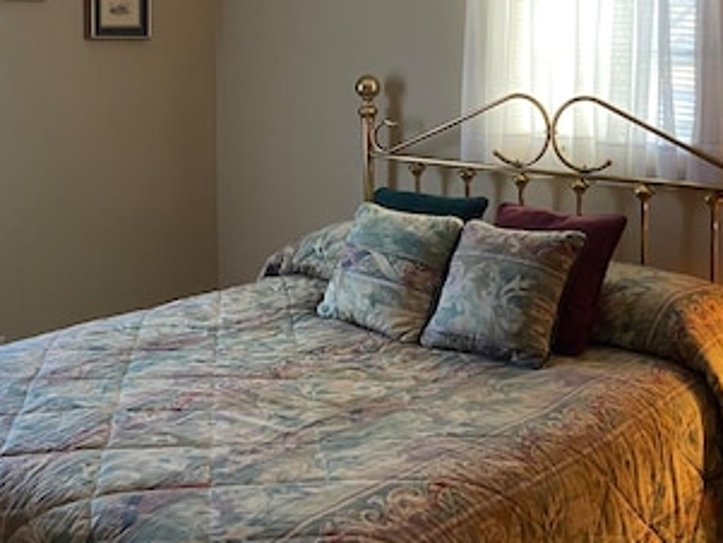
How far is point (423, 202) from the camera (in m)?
3.594
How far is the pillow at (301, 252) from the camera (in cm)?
373.8
